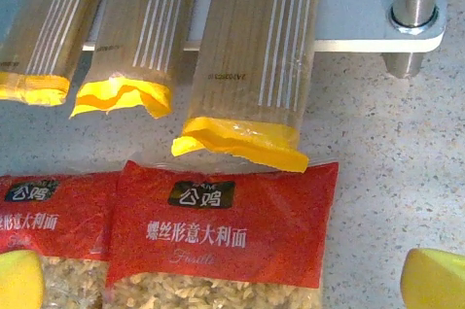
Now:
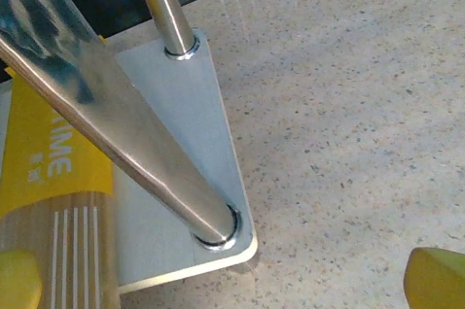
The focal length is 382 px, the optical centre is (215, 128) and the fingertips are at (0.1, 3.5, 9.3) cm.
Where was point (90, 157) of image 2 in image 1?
out of view
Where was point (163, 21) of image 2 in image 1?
out of view
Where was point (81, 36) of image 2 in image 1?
out of view
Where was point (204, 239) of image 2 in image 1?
[399, 19]
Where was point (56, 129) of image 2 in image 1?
out of view
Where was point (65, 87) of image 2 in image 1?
out of view
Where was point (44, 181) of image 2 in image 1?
out of view
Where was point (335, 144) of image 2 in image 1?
out of view
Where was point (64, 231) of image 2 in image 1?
out of view
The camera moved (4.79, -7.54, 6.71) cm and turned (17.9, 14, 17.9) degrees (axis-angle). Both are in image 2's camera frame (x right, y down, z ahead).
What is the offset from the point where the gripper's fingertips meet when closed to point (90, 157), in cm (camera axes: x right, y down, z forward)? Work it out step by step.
Same point in image 1: out of view, so can't triangulate
Estimated depth ~ 24.7 cm
Right of the camera = (x - centre x) * depth / focal length = (90 - 215) * 24.7 / 382 = -8.1 cm
Down from the camera = (y - centre y) * depth / focal length = (157 - 128) * 24.7 / 382 = 1.9 cm
From the fingertips = (right, down, depth) - fingertips = (-8.1, 1.9, 24.7) - (0.1, 3.5, 9.3) = (-8.2, -1.6, 15.4) cm
Between the fingers? no
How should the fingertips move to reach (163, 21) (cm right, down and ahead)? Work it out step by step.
Same point in image 1: out of view, so can't triangulate
Estimated depth ~ 28.2 cm
Right of the camera = (x - centre x) * depth / focal length = (163 - 215) * 28.2 / 382 = -3.8 cm
Down from the camera = (y - centre y) * depth / focal length = (21 - 128) * 28.2 / 382 = -7.9 cm
From the fingertips = (right, down, depth) - fingertips = (-3.8, -7.9, 28.2) - (0.1, 3.5, 9.3) = (-3.9, -11.4, 18.9) cm
Between the fingers? no
